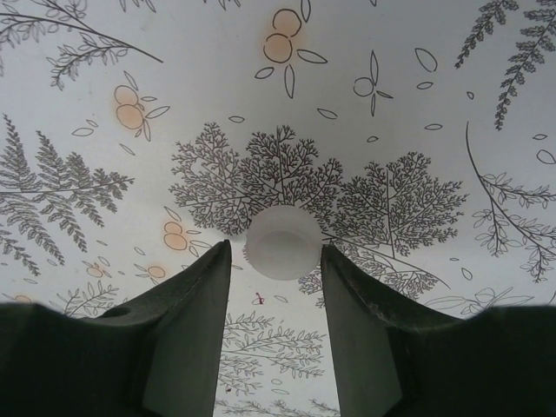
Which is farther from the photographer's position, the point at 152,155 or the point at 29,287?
the point at 29,287

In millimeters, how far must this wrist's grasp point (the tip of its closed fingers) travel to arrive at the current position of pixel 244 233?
17

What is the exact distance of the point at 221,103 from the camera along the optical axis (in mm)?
124

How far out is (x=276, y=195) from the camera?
5.59 inches

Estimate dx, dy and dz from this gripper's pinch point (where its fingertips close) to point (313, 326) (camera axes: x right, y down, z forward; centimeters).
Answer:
(2.0, 4.5, 3.4)

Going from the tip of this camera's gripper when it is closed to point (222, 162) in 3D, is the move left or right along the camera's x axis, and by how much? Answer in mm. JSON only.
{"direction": "left", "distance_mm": 21}

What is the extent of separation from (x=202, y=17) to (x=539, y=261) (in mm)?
167

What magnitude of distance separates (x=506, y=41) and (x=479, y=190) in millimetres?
54

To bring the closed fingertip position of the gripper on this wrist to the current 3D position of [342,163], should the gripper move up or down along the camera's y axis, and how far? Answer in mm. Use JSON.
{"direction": "up", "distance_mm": 36}

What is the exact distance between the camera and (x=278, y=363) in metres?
0.20

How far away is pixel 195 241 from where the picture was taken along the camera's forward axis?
0.522ft

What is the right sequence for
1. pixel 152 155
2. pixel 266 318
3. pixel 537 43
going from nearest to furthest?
pixel 537 43
pixel 152 155
pixel 266 318

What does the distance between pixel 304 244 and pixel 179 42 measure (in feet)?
0.28

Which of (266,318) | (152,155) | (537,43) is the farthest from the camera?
(266,318)

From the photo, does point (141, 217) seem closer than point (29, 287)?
Yes

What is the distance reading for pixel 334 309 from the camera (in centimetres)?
11.4

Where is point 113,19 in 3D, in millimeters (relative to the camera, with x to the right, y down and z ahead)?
(-55, -62, 112)

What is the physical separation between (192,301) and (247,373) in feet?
0.49

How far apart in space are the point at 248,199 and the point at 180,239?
40mm

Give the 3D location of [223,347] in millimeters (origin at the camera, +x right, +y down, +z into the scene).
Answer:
(-33, 82, 200)

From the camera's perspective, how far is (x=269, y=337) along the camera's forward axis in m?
0.19

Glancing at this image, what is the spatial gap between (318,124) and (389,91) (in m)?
0.03

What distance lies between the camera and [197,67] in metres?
0.12

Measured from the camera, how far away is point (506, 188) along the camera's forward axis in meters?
0.13

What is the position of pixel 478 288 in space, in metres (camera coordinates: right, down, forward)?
(0.094, 0.038, 0.160)

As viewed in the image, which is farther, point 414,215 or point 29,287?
point 29,287

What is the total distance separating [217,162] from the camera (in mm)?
136
